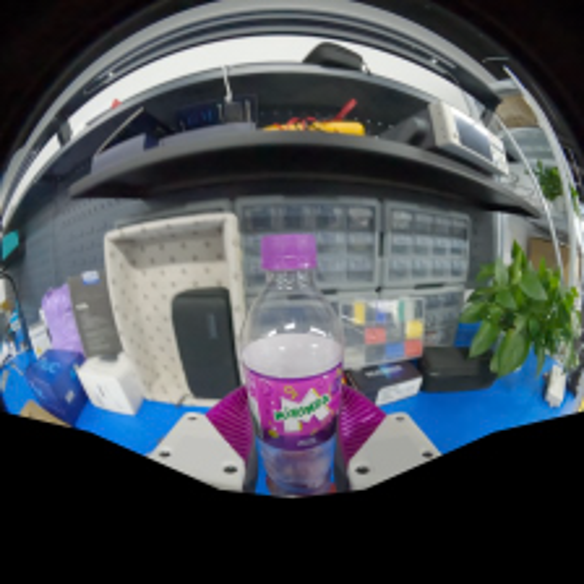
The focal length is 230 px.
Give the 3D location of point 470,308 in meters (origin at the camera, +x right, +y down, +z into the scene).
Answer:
(0.407, 0.041, 0.402)

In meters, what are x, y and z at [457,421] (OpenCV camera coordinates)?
(0.310, 0.245, 0.283)

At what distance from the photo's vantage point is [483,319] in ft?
1.21

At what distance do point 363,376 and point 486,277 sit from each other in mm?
402

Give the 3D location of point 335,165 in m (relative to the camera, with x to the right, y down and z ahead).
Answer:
(0.081, -0.240, 0.385)

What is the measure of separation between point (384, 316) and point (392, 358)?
0.09 meters

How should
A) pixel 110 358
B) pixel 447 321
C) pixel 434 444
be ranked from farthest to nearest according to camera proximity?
1. pixel 447 321
2. pixel 110 358
3. pixel 434 444

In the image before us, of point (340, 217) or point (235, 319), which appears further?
point (340, 217)

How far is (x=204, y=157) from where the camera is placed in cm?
27.4

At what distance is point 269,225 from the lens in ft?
1.32

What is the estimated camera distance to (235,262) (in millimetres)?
323

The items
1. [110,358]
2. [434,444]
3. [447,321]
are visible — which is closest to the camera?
[434,444]

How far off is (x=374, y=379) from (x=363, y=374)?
0.083ft

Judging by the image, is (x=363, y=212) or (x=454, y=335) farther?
(x=454, y=335)

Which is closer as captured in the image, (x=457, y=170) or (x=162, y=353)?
(x=457, y=170)

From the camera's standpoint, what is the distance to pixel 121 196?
0.39 m

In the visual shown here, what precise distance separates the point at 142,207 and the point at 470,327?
1.10 meters

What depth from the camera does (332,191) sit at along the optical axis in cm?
55.2

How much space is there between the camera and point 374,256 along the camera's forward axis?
1.426 ft

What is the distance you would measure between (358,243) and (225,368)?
339 mm

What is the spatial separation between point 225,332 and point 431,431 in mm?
399

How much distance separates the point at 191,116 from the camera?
34.4 cm

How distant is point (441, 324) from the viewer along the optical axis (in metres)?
0.50
